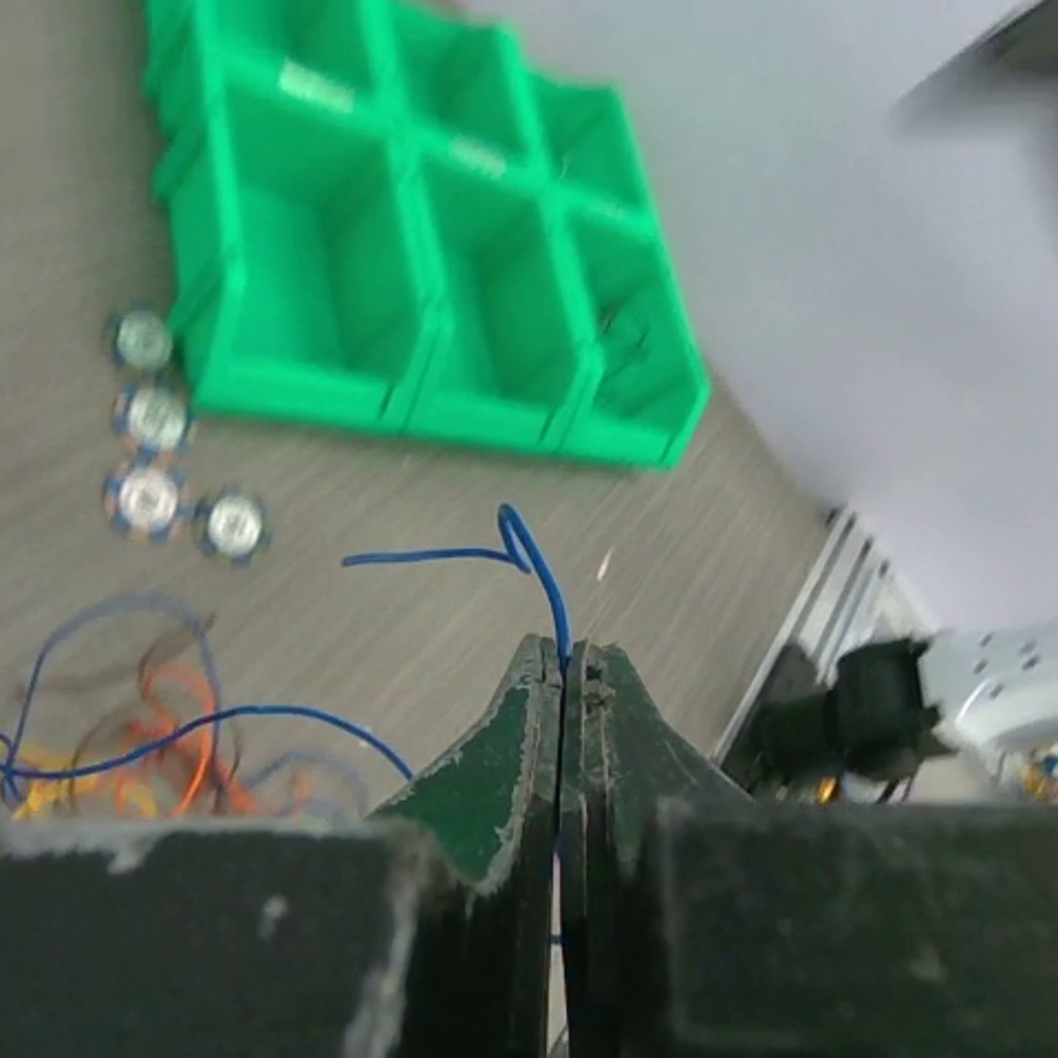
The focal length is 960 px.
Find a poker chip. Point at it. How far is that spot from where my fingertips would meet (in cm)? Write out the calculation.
Where the fingertips would meet: pixel (572, 649), depth ≈ 14.9 cm
Poker chip: pixel (148, 512), depth ≈ 46.0 cm
Ahead = object depth − fingertip depth = 46.0 − 14.9 = 31.1 cm
Right of the fingertips ≈ -21.2 cm
Down from the fingertips ≈ -2.7 cm
Straight-line distance = √(ahead² + right² + down²) = √(31.1² + (-21.2)² + (-2.7)²) = 37.7 cm
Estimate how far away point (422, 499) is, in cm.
58.3
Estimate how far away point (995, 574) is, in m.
0.916
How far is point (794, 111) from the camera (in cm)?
78.5
